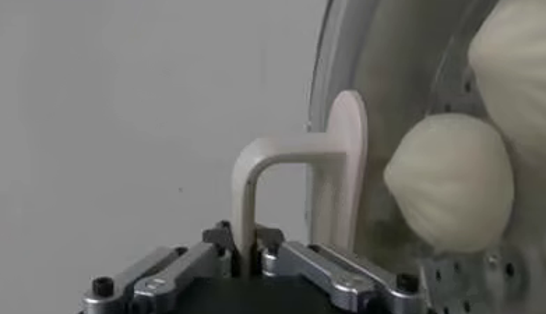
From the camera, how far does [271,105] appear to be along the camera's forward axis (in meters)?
0.49

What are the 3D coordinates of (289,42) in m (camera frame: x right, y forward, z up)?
(0.016, 0.477, 0.119)

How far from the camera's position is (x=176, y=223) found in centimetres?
51.0

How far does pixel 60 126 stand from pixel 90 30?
10.8cm

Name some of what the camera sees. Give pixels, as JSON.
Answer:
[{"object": "cream-white loop handle", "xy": [302, 154]}]

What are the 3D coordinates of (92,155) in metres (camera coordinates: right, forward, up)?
(-0.195, 0.476, 0.001)

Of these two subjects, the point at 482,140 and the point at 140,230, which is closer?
the point at 482,140

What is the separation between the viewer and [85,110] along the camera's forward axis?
1.516 ft

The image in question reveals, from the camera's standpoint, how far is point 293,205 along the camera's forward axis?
0.52 meters

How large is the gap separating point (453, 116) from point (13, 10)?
0.42 m

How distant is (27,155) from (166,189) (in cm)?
15.5

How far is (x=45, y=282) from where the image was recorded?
50.3 cm

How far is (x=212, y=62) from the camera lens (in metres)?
0.47

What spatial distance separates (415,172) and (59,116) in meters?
0.37

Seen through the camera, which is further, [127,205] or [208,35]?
[127,205]

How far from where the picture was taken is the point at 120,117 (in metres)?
0.47

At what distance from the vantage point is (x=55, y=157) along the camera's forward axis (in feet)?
1.55

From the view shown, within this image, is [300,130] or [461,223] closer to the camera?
[461,223]
